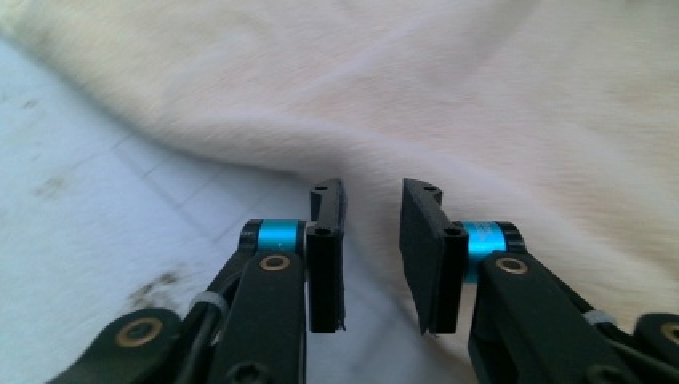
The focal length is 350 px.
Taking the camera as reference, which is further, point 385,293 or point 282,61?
point 282,61

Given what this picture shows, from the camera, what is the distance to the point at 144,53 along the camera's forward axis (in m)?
0.190

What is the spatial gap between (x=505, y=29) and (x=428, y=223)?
19.3cm

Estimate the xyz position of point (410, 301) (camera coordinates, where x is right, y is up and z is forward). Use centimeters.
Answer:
(2.7, -4.1, 13.0)

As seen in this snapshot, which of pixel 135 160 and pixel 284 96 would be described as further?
pixel 284 96

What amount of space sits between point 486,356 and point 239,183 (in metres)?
0.116

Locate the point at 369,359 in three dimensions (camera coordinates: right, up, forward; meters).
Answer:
(0.010, -0.058, 0.120)

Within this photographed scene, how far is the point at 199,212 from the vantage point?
144 mm

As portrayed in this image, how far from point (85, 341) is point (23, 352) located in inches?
0.74

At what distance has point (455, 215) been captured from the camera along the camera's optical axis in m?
0.127

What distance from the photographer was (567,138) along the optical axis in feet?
0.574

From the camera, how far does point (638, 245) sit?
14.6 centimetres

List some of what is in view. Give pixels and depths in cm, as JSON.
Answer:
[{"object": "mat", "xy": [96, 199], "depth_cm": 14.5}, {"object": "towel", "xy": [447, 103], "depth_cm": 18.3}]

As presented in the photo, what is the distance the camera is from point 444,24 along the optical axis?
21.7 cm

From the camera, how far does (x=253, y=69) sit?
0.615 feet

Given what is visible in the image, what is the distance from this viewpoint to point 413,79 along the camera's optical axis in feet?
0.624

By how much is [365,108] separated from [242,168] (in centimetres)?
6.9
